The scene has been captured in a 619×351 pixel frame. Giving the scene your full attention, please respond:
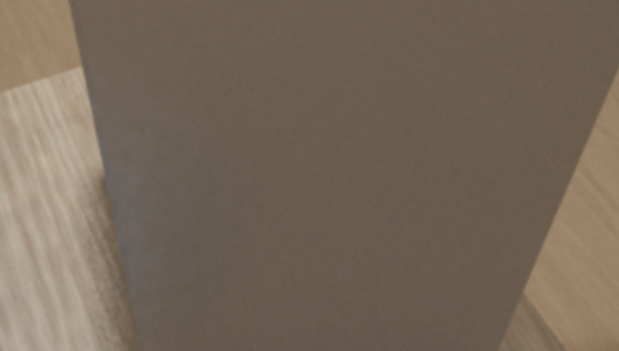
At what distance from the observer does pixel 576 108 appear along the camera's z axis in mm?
556

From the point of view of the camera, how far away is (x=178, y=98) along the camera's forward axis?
453 millimetres

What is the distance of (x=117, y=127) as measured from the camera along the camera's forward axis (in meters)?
0.455

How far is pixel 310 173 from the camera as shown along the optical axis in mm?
532
